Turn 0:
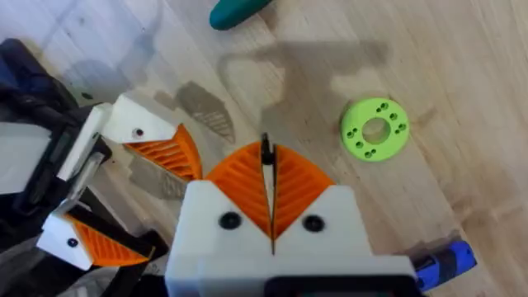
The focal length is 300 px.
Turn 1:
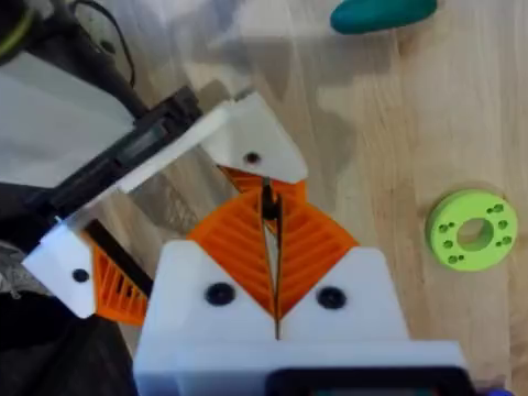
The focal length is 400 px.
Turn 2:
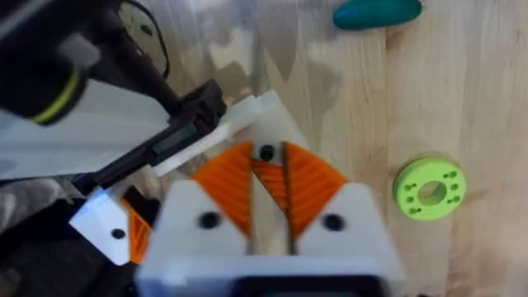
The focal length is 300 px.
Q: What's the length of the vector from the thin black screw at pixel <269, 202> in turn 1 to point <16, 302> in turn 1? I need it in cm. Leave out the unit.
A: 142.2
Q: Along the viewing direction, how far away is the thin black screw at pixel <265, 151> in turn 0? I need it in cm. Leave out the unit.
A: 18.4
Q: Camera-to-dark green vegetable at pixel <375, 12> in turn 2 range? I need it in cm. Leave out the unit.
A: 29.9
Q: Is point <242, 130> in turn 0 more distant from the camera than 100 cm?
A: No
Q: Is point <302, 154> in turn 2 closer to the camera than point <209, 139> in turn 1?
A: Yes
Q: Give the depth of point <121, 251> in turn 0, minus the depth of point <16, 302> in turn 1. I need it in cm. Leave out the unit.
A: -101.7
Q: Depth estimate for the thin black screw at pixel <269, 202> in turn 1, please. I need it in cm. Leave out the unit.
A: 18.3
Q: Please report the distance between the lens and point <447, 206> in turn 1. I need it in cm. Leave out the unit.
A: 40.2
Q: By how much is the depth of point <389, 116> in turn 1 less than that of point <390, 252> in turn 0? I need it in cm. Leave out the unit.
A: 8.8
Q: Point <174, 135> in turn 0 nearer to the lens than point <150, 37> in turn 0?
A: Yes
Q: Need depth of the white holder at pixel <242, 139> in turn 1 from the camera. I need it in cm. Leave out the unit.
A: 21.7
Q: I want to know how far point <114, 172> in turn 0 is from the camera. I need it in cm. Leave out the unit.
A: 45.6
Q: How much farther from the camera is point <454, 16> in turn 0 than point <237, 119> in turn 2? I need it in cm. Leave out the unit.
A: 20.3
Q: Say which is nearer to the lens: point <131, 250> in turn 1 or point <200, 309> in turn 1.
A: point <200, 309> in turn 1
